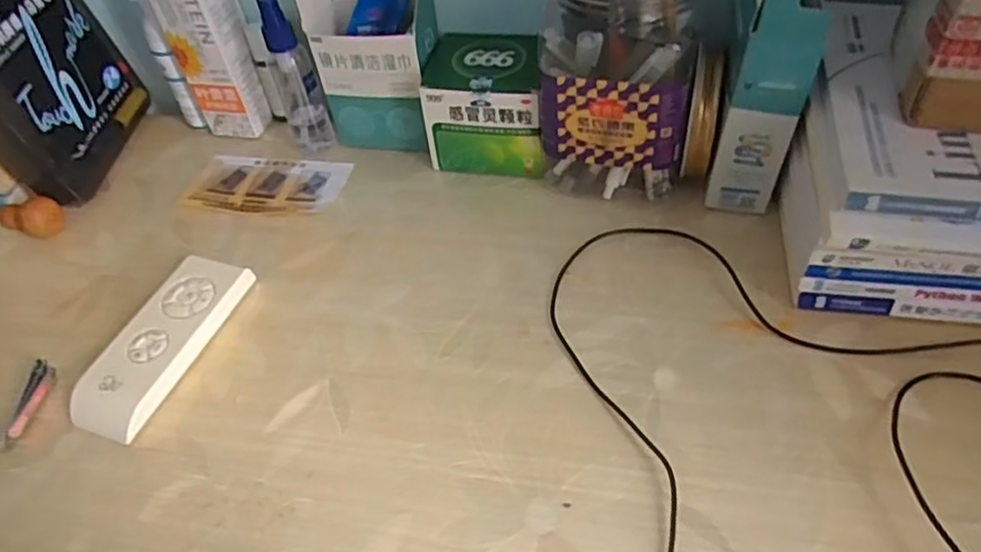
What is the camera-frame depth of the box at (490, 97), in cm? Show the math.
Opposite edges: (482, 34), (482, 173)
Actual size across the line of sight ≈ 10.5 cm
Size in pixels = 173 − 34 = 139 px
Focal length ≈ 680 px
Depth = focal length × actual size ÷ size in pixels = 680 × 10.5 ÷ 139 = 51.4 cm
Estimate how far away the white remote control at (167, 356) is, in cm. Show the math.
Opposite edges: (220, 262), (89, 432)
Actual size across the line of sight ≈ 13.5 cm
Size in pixels = √((220 − 89)² + (432 − 262)²) = 215 px
Depth = focal length × actual size ÷ size in pixels = 680 × 13.5 ÷ 215 = 42.7 cm
